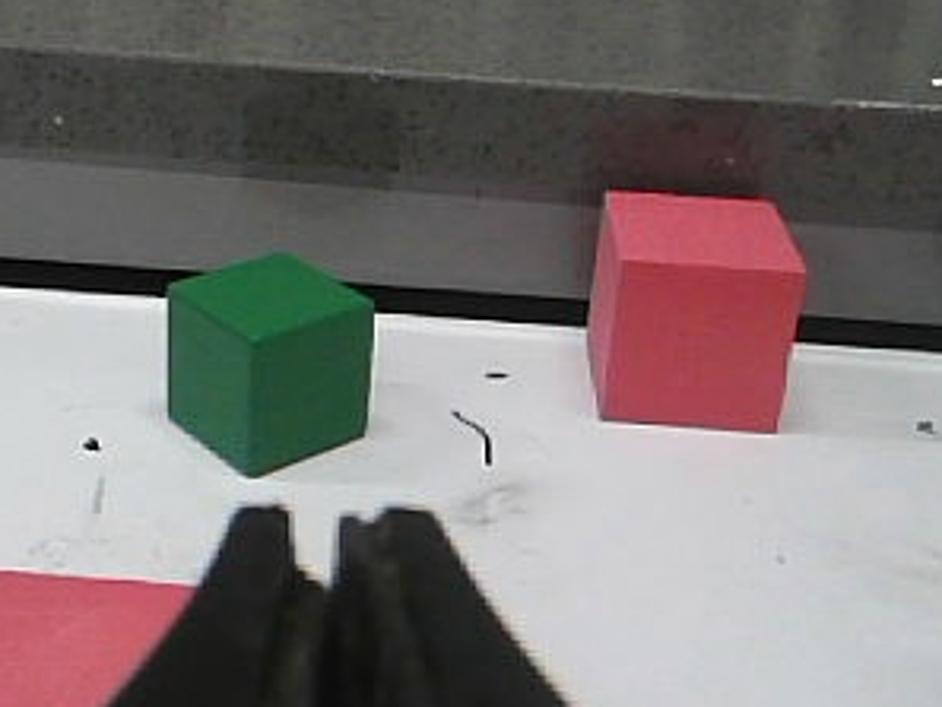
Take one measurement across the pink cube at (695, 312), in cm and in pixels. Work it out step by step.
Real span ~ 7.9 cm
Edge pixels: (686, 422), (705, 198)
Apparent span = sqrt((705 - 686)**2 + (422 - 198)**2) = 225 px
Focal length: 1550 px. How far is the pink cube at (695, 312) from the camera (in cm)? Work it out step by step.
Depth = focal length * real span / apparent span = 1550 * 7.9 / 225 = 54.4 cm
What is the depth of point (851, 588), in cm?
44.1
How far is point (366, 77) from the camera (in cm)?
55.2
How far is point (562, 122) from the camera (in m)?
0.55
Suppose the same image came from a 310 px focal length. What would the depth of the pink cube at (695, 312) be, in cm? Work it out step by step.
Depth = focal length * real span / apparent span = 310 * 7.9 / 225 = 10.9 cm
